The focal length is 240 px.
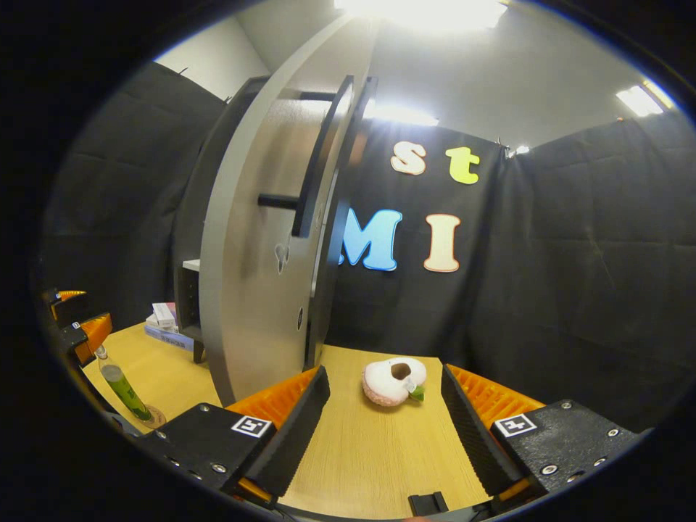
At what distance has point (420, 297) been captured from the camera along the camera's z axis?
90.3 centimetres

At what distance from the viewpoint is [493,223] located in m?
0.867

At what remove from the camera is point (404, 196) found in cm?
95.4

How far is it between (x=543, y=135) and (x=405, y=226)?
248.6cm

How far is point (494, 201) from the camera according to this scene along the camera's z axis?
890 mm

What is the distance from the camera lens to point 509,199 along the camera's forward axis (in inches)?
32.39

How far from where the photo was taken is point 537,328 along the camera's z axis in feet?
1.841

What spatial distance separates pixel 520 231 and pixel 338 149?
31.77 inches

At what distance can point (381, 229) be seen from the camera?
0.948 m

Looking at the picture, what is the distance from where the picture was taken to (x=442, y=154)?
96.4cm

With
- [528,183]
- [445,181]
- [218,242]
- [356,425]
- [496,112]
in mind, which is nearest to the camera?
[218,242]

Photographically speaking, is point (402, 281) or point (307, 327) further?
point (402, 281)

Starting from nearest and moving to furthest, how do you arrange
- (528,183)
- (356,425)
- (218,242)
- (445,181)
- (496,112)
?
(218,242) < (356,425) < (528,183) < (445,181) < (496,112)

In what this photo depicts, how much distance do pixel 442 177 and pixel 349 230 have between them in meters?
0.518

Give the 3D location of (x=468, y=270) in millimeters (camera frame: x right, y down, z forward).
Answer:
(507, 42, 880)

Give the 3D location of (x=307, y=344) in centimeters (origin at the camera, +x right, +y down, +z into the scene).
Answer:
(-8.9, 19.4, 44.7)

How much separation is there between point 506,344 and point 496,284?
289 mm

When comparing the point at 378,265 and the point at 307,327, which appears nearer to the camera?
the point at 307,327

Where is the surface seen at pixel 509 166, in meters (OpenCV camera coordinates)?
(0.766, -0.546, 0.843)

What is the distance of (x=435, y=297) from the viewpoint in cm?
89.4

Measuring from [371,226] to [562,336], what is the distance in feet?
2.859

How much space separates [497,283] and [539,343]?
347 millimetres

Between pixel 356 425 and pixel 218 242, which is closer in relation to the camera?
pixel 218 242
